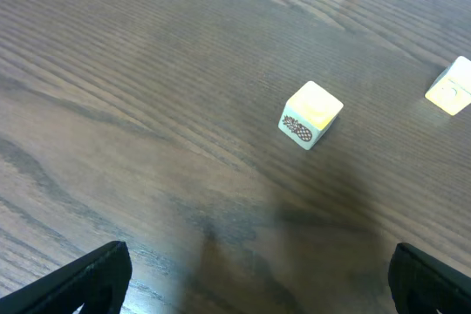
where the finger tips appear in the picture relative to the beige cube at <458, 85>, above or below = Below
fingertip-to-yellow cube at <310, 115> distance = 4 inches
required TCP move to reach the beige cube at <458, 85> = Right by 6 inches; up by 1 inch; forward by 6 inches
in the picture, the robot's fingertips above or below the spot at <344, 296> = Above
